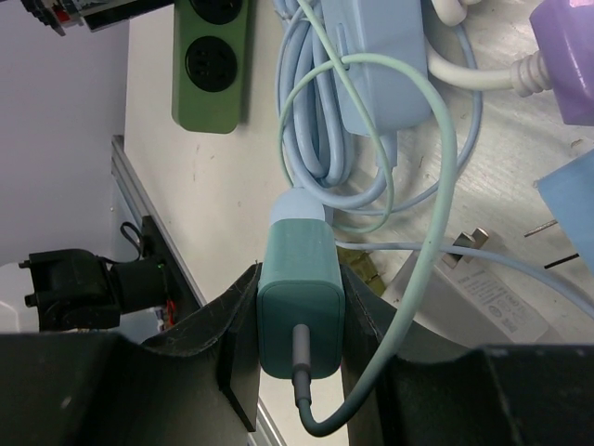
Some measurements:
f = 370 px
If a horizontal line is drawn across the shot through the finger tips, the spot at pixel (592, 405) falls below it.
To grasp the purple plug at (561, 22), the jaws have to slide right.
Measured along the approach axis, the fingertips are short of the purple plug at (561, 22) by 0.012 m.
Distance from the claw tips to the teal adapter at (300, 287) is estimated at 0.038 m.
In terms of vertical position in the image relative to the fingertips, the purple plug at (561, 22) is further up.
